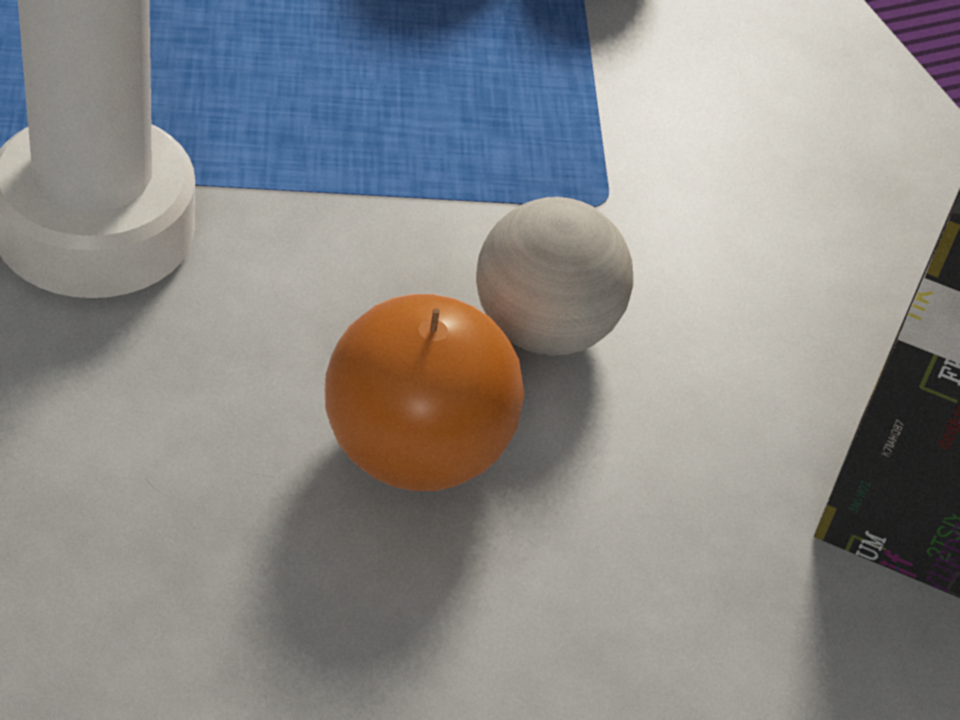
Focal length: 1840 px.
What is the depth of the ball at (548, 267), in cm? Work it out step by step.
Actual size ≈ 6.1 cm
Edges: (504, 217), (607, 334)
Apparent size = sqrt((607 - 504)^2 + (334 - 217)^2) = 156 px
Depth = focal length * actual size / apparent size = 1840 * 6.1 / 156 = 71.9 cm
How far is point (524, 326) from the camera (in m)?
0.716
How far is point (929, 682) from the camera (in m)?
0.666
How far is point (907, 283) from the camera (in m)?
0.805
